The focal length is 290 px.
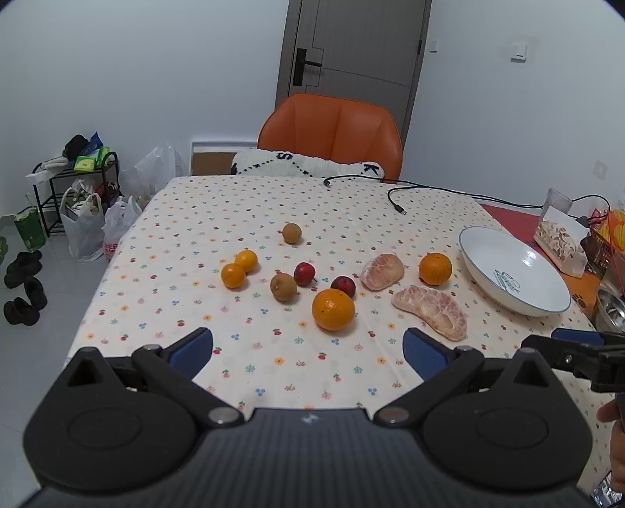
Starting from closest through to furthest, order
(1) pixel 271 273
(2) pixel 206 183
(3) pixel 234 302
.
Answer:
(3) pixel 234 302
(1) pixel 271 273
(2) pixel 206 183

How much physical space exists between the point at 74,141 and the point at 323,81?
156.9 centimetres

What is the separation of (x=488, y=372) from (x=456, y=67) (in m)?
1.718

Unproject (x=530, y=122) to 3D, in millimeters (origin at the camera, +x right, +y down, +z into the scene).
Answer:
(891, -562, 817)

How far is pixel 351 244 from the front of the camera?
39.5cm

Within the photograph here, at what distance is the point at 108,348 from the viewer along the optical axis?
0.203 m

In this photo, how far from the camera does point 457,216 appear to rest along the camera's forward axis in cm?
55.4

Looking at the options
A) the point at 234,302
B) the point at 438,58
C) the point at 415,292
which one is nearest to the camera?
the point at 234,302

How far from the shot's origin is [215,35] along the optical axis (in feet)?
3.941

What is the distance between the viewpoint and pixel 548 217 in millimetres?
511

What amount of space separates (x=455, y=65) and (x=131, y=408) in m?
1.794

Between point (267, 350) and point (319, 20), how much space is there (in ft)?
5.830

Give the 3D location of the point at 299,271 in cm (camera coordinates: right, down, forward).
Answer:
(-1.1, 1.1, 30.3)

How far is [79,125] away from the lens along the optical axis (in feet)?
4.143

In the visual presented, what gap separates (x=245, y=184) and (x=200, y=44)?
54.10 inches

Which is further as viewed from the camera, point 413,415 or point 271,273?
point 271,273

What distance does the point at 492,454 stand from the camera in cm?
4.0

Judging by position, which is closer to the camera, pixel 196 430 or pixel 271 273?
pixel 196 430

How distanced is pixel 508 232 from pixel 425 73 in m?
1.500

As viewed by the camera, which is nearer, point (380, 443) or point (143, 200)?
point (380, 443)

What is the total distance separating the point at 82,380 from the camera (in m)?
0.065

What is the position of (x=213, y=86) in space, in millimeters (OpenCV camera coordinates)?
(-556, -1004, 1388)

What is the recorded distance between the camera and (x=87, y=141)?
4.228 feet
